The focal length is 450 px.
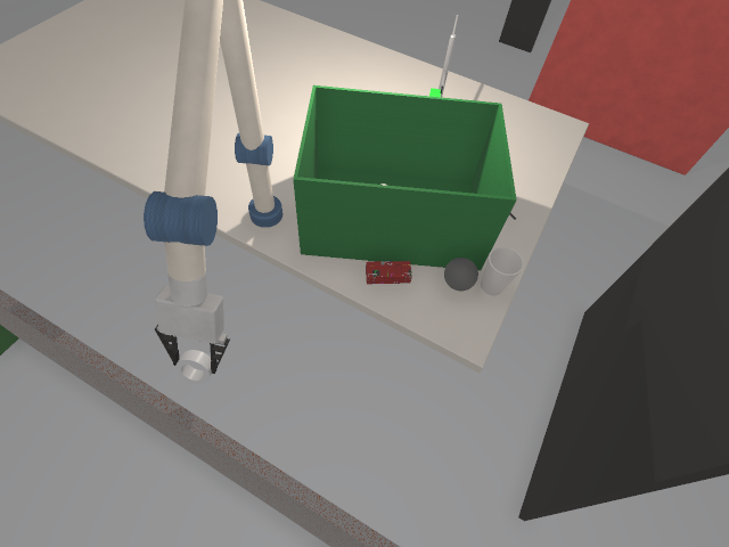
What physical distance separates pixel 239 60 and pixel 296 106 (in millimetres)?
550

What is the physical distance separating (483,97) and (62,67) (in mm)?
1160

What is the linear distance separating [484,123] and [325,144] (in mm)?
348

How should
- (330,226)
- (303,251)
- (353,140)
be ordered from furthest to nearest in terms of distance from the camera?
(353,140)
(303,251)
(330,226)

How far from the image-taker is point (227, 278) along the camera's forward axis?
1.799 m

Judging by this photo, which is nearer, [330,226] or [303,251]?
[330,226]

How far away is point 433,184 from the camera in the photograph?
107.7 centimetres

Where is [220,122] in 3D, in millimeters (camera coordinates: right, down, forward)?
(-366, -384, 1152)

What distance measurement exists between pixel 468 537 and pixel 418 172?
1.089 metres

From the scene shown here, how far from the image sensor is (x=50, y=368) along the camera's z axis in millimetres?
1562

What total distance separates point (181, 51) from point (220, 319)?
0.311 metres

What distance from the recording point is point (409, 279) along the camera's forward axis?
91.3 centimetres

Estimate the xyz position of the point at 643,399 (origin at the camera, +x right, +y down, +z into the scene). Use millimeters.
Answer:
(615, 278, 1000)

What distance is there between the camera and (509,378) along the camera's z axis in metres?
1.644

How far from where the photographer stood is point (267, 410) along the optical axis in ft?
5.018

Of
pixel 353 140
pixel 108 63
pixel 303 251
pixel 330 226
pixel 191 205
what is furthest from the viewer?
pixel 108 63

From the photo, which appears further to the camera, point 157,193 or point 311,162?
point 311,162

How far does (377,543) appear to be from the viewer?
0.568 m

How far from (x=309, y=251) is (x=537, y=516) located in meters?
1.028

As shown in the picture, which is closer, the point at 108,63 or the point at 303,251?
the point at 303,251

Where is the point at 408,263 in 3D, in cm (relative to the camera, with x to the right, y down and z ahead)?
(8.9, -2.0, 91.8)

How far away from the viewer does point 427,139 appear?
0.991 m

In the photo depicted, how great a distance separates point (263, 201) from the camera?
3.041ft
